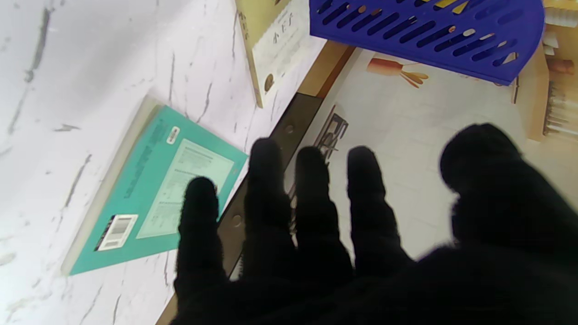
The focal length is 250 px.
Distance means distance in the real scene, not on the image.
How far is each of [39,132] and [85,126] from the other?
0.088 feet

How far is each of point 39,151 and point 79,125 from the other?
1.03 inches

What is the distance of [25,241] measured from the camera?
0.495 feet

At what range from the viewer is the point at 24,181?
13.9cm

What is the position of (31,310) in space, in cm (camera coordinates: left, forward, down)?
(18.6, 17.1, 10.7)

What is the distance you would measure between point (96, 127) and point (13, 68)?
0.190 ft

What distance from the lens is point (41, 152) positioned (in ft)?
0.467

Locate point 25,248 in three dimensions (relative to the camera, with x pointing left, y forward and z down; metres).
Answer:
(0.169, 0.152, 0.055)

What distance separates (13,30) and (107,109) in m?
0.067

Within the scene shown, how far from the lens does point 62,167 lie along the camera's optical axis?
157mm

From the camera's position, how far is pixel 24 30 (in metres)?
0.115

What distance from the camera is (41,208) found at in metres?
0.154

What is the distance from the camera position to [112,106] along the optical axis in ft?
0.578

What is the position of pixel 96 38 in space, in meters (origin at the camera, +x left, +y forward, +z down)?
(0.119, 0.149, -0.077)

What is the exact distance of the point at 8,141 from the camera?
12.5 centimetres

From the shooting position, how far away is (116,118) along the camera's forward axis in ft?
0.599
